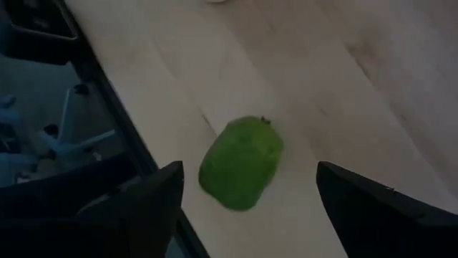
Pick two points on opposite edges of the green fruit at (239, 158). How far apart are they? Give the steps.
Actual size: about 3.6 cm
Opposite edges: (214, 142), (271, 179)
Size in the image = sqrt((271 - 214)^2 + (179 - 142)^2) = 68 px
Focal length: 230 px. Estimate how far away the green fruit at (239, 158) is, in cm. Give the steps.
Depth = focal length * actual size / size in the image = 230 * 3.6 / 68 = 12.2 cm
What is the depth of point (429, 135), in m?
0.115
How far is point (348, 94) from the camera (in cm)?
12.6
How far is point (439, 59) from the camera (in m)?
0.111
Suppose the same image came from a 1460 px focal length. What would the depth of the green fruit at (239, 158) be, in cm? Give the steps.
Depth = focal length * actual size / size in the image = 1460 * 3.6 / 68 = 77.3 cm
